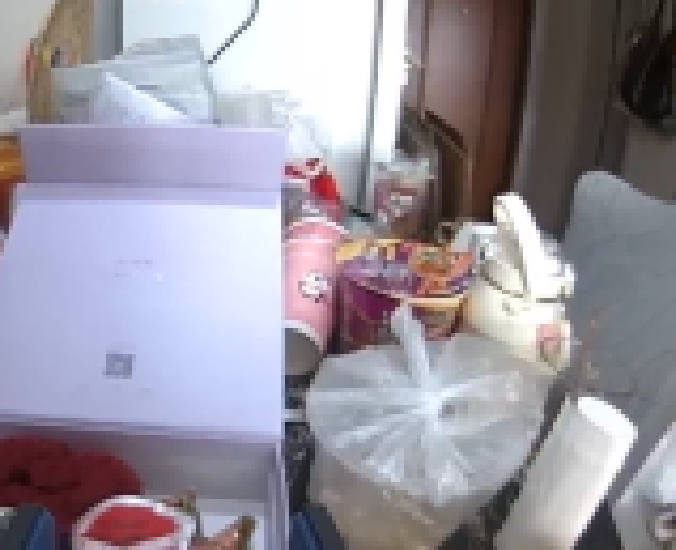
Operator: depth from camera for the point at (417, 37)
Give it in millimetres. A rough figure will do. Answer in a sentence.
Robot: The depth is 3667 mm.
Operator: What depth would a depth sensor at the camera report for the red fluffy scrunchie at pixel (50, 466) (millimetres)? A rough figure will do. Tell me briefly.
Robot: Around 301 mm.
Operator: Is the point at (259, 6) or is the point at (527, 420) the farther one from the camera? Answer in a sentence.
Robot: The point at (259, 6) sits farther back.
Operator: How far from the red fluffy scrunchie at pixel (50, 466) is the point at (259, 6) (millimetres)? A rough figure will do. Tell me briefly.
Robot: Approximately 871 mm.
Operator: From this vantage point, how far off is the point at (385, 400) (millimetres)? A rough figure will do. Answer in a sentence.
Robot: The depth is 353 mm.
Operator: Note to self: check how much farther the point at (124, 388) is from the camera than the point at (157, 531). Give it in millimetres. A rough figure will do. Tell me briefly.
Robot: Close to 81 mm.
